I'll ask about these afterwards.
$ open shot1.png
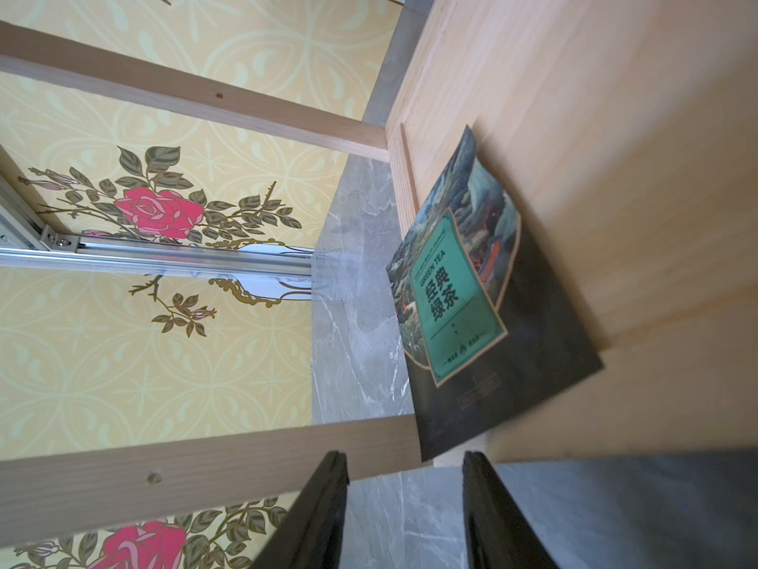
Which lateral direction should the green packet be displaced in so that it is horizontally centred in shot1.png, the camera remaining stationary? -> Left.
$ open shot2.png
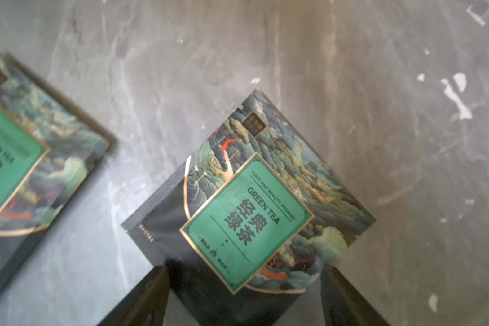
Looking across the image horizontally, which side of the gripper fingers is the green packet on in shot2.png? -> Left.
